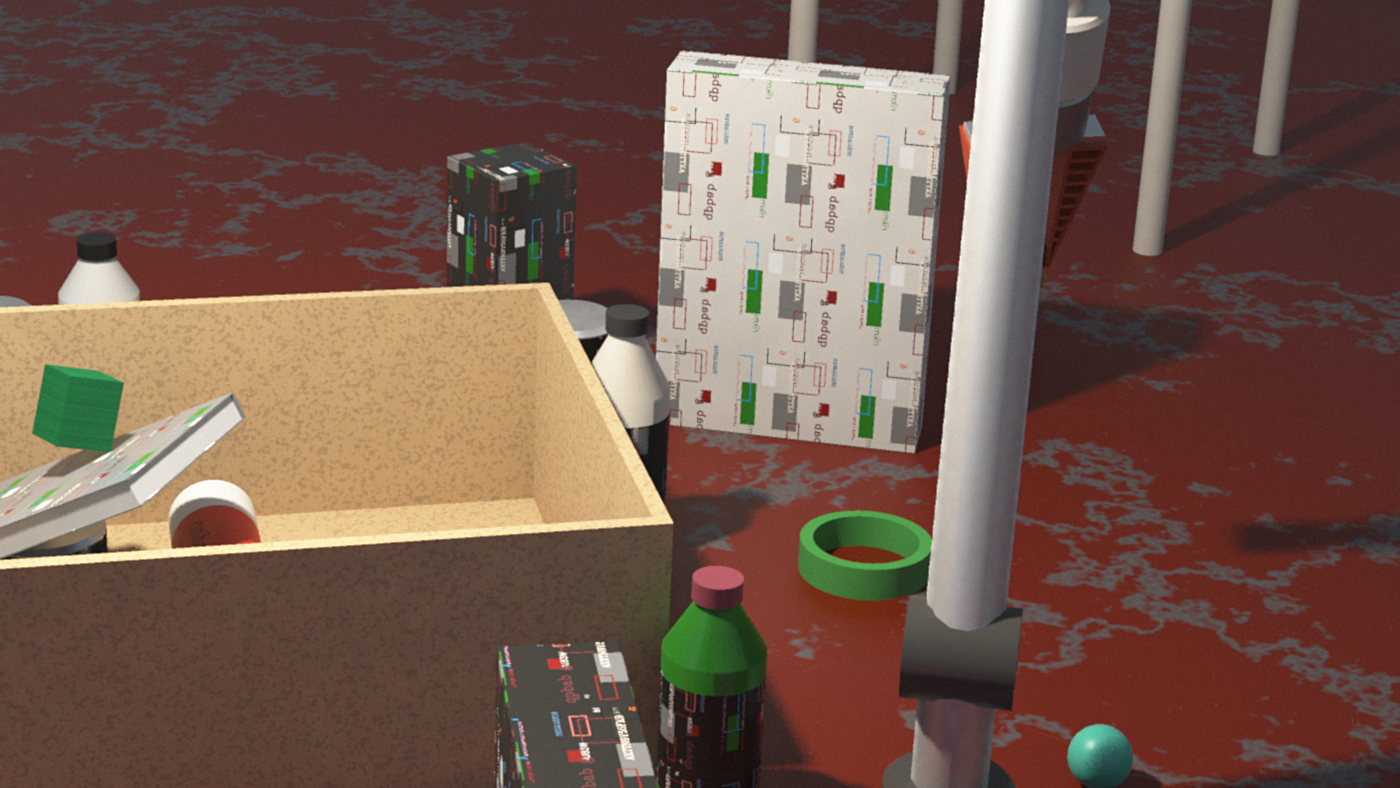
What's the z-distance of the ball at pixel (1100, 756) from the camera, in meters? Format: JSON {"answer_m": 1.59}
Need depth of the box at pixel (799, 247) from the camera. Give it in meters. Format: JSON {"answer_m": 2.01}
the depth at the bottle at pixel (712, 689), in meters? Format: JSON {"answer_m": 1.51}
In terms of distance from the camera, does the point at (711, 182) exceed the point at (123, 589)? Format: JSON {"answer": true}
